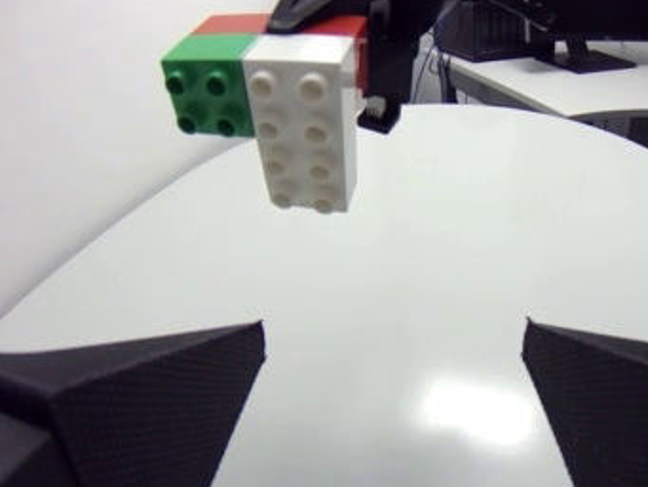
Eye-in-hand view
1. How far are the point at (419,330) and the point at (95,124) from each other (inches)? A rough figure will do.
23 in
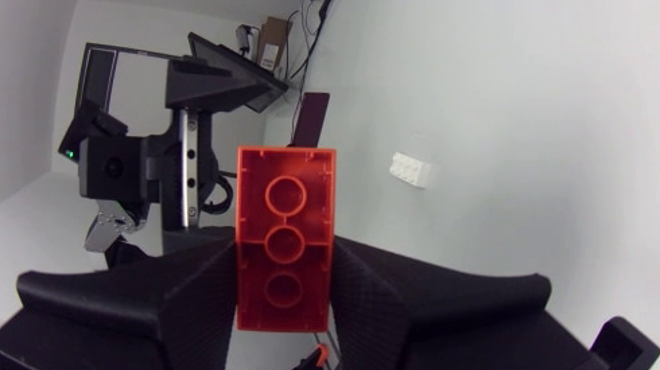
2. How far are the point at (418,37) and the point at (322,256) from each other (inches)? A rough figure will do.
17 in
